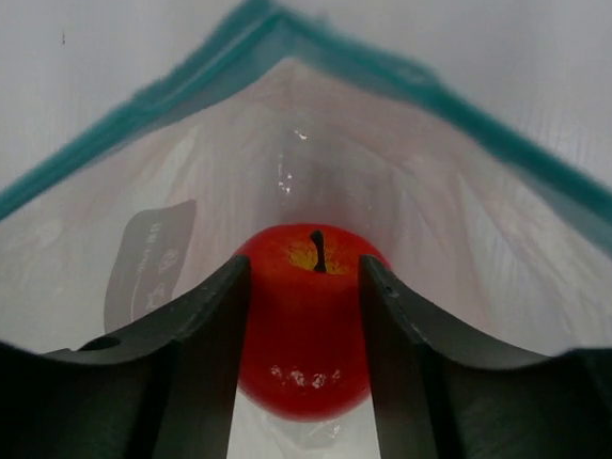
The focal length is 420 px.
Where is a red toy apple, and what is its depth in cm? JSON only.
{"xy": [303, 367], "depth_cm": 13.6}
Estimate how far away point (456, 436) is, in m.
0.06
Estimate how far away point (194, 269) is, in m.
0.23
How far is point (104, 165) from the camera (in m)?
0.23
